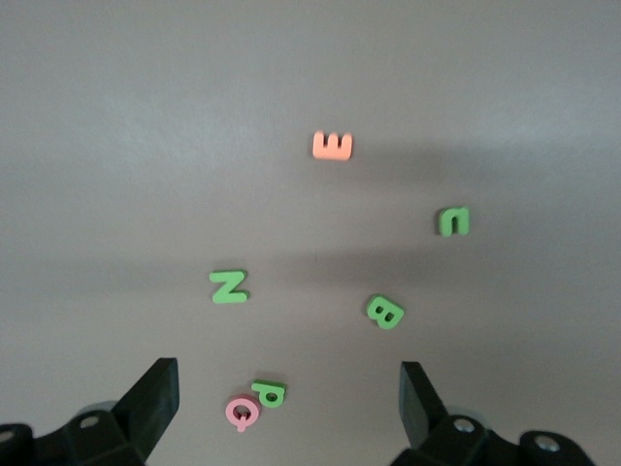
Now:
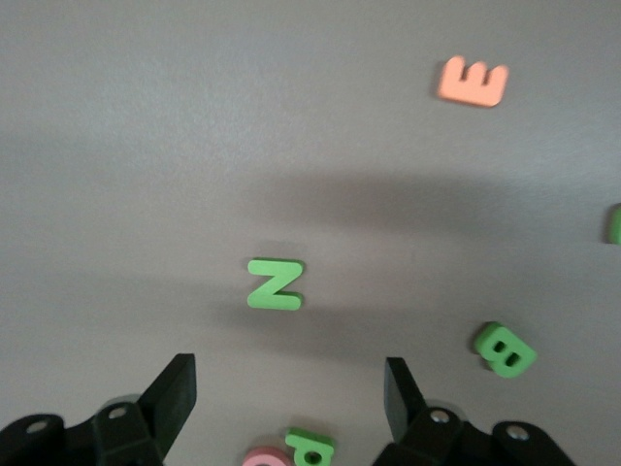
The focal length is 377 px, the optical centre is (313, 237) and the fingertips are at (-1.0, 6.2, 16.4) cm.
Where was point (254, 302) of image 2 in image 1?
[216, 300]
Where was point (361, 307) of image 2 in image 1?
[287, 294]
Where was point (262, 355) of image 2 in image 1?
[227, 334]
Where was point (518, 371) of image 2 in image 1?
[393, 324]
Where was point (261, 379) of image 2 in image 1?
[230, 349]
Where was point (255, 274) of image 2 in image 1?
[214, 282]
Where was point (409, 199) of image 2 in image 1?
[307, 222]
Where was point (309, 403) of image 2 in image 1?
[265, 362]
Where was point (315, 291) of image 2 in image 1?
[256, 288]
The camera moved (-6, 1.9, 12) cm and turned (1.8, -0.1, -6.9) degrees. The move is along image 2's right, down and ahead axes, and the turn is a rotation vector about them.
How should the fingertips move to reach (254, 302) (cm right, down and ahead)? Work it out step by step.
In image 1: (216, 300)
Lens distortion: small
Corrected for the turn = (216, 300) rotated by (-1.8, 0.1, 6.9) degrees = (209, 300)
Shift in x = 209 − 254 = -45 px
Pixels from centre = 209 − 313 = -104 px
Depth = (focal length × move right − pixels from centre × move ahead) / shift = (377 × (-6) − (-104) × 12) / (-45) = (-2262 − (-1248)) / (-45) = -1014 / (-45) = 22.5 cm
Right of the camera = (x − centre x) × depth / focal length = (254 − 313) × 22.5 / 377 = -3.5 cm
Down from the camera = (y − centre y) × depth / focal length = (302 − 237) × 22.5 / 377 = 3.9 cm
From the fingertips = (right, down, depth) − fingertips = (-3.5, 3.9, 22.5) − (-1.0, 6.2, 16.4) = (-2.5, -2.3, 6.1) cm
Would closing now pinch that exact spot? no
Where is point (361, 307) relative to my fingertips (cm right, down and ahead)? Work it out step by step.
In image 1: (287, 294)
Lens distortion: small
Corrected for the turn = (287, 294) rotated by (-1.8, 0.1, 6.9) degrees = (280, 303)
Shift in x = 280 − 361 = -81 px
Pixels from centre = 280 − 313 = -33 px
Depth = (focal length × move right − pixels from centre × move ahead) / shift = (377 × (-6) − (-33) × 12) / (-81) = (-2262 − (-396)) / (-81) = -1866 / (-81) = 23.0 cm
Right of the camera = (x − centre x) × depth / focal length = (361 − 313) × 23.0 / 377 = 2.9 cm
Down from the camera = (y − centre y) × depth / focal length = (307 − 237) × 23.0 / 377 = 4.3 cm
From the fingertips = (right, down, depth) − fingertips = (2.9, 4.3, 23.0) − (-1.0, 6.2, 16.4) = (3.9, -1.9, 6.6) cm
Would closing now pinch that exact spot? no
